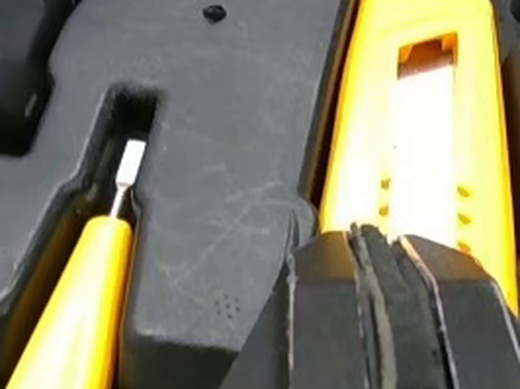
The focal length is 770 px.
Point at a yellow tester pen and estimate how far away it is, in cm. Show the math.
Position in the image: (417, 169)
Edges: (334, 149), (505, 139)
Apparent size = sqrt((505 - 334)^2 + (149 - 139)^2) = 171 px
True size: about 2.7 cm
Depth = focal length * true size / apparent size = 770 * 2.7 / 171 = 12.2 cm
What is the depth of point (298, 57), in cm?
12.2
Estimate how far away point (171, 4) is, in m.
0.124
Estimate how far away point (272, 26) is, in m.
0.125
